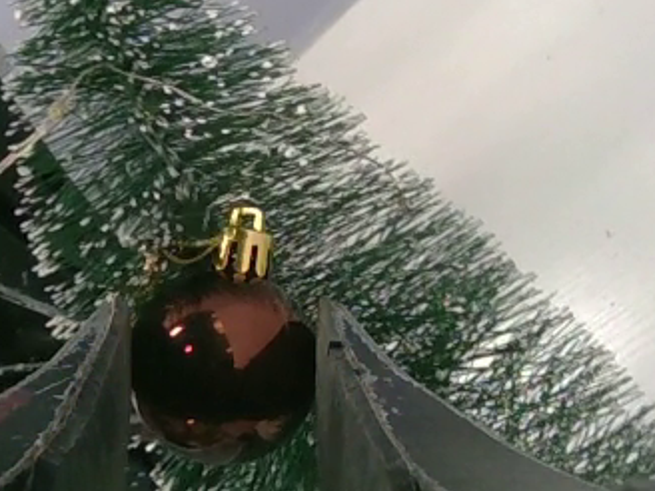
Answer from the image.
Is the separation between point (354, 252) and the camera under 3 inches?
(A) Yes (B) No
B
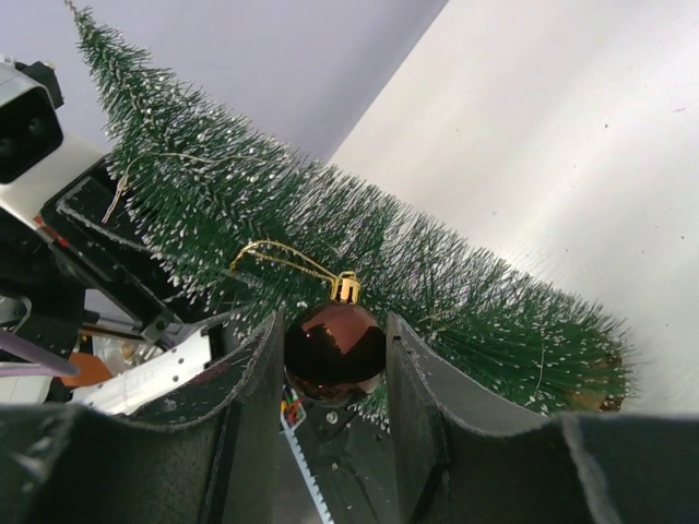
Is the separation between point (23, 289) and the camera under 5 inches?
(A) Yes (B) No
B
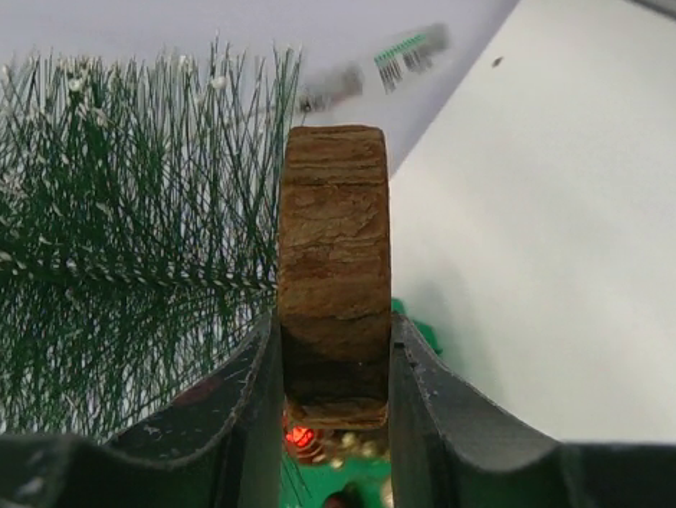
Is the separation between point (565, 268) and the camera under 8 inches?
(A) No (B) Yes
A
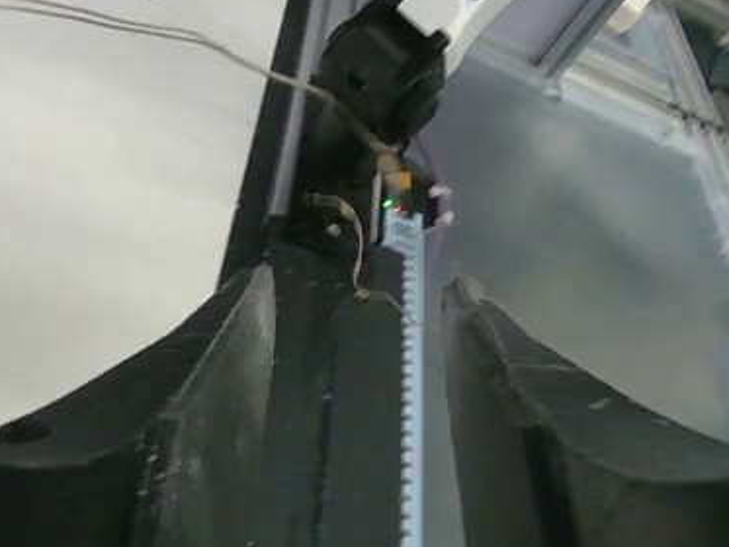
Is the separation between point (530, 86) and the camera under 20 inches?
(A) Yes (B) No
B
